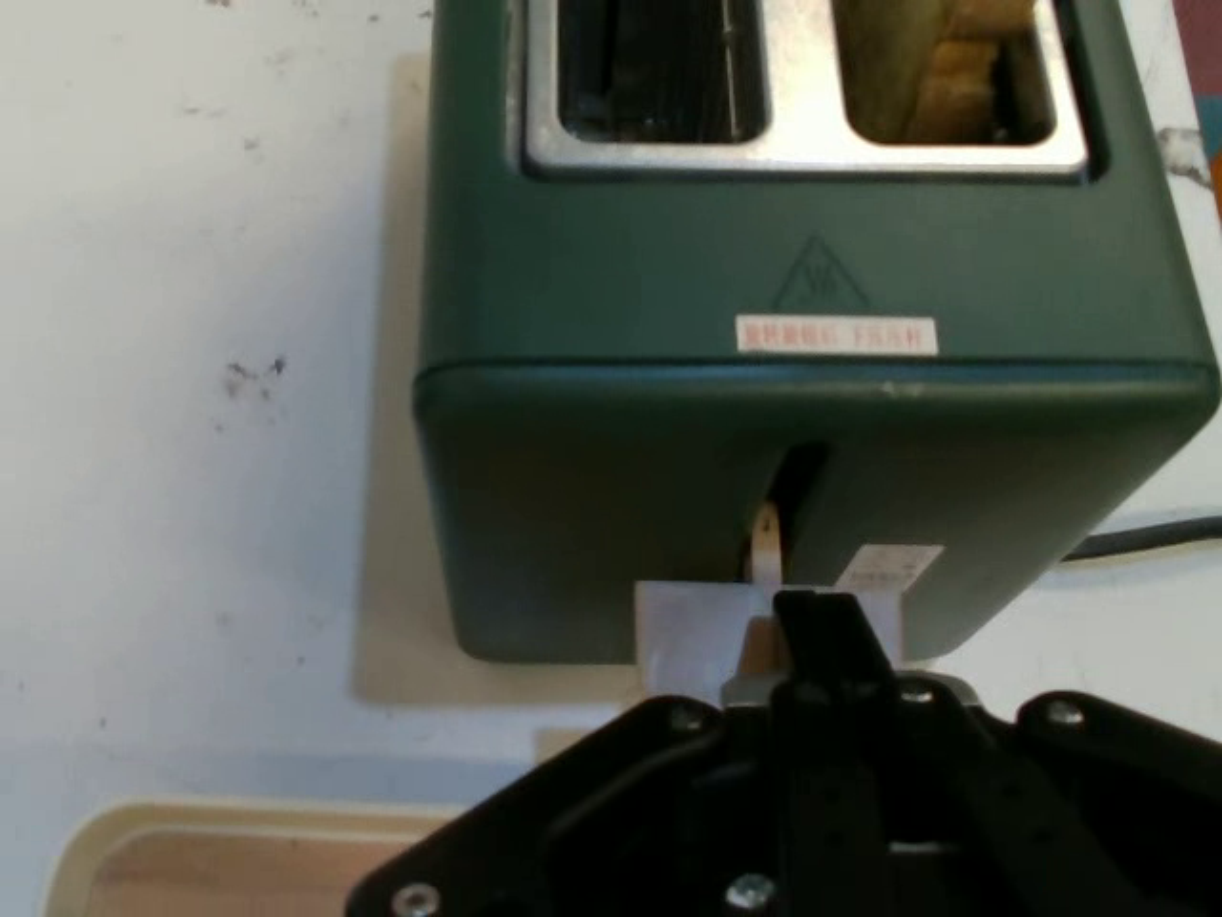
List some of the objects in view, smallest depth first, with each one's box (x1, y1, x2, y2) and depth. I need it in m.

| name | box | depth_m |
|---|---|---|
| green toaster | [414, 0, 1218, 663] | 0.175 |
| wooden tray | [44, 802, 456, 917] | 0.282 |

